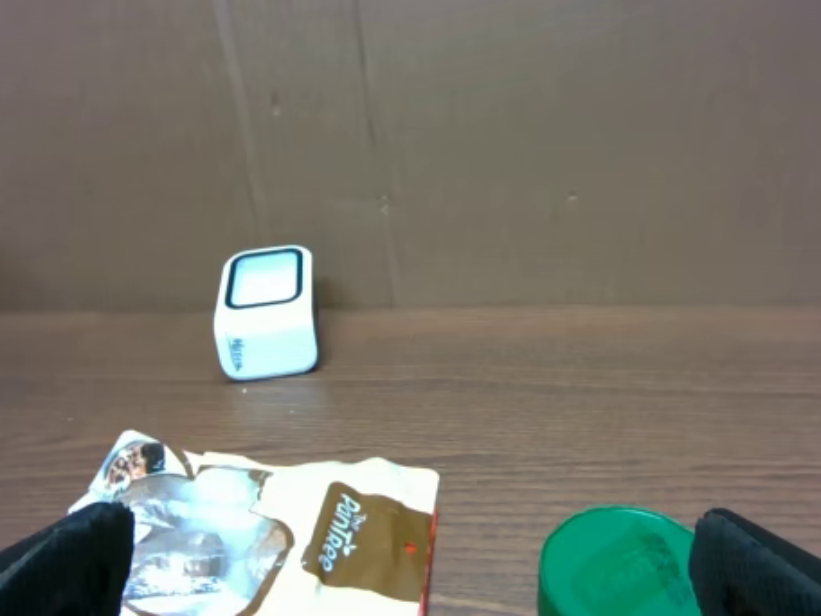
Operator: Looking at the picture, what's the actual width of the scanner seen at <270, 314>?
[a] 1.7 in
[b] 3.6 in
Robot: b
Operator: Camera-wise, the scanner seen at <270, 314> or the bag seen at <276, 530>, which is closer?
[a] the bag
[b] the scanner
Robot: a
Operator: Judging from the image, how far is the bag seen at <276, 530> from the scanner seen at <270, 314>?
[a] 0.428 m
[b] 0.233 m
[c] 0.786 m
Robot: b
